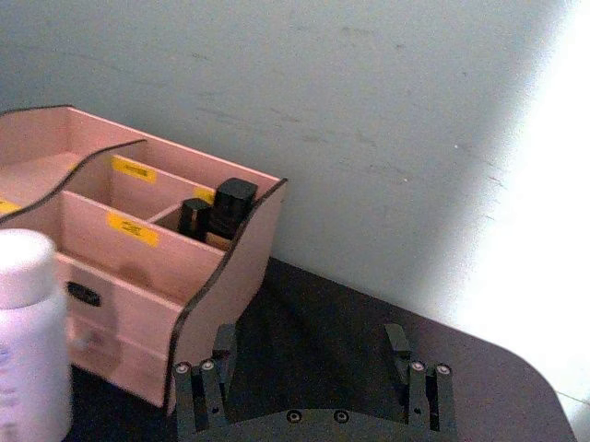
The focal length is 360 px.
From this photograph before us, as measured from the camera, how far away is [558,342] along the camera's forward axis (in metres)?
0.435

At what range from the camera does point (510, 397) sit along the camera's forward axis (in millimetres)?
370

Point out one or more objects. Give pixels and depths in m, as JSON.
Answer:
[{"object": "tiered storage box", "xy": [222, 267], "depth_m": 0.270}]

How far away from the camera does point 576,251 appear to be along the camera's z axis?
393mm

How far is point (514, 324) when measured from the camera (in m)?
0.443

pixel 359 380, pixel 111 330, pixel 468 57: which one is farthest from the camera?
pixel 468 57

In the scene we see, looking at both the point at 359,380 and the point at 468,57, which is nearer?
the point at 359,380

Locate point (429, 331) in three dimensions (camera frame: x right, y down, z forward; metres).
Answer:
(0.162, 0.131, 0.430)

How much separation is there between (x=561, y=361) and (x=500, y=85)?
343mm

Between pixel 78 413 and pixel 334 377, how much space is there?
205 millimetres

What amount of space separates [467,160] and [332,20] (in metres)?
0.208

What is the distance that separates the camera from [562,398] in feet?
1.509

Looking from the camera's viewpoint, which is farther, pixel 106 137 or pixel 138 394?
pixel 106 137

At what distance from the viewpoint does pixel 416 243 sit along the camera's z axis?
1.452 feet

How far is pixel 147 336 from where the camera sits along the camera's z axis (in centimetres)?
25.7

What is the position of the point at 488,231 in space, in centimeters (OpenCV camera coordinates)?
(22.3, 1.2, 41.3)

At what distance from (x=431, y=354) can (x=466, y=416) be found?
0.071 metres

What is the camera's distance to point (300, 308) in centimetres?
40.6
